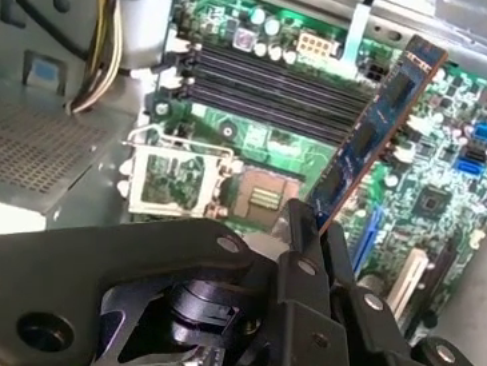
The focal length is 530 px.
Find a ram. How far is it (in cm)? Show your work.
Position in the image: (380, 127)
Edges: (317, 216), (431, 43)
Size in the image = √((431 − 317)² + (216 − 43)²) = 207 px
Actual size ≈ 5.7 cm
Distance = focal length × actual size / size in the image = 530 × 5.7 / 207 = 14.6 cm
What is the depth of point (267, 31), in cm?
30.3
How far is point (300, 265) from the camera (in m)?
0.130
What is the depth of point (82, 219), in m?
0.276
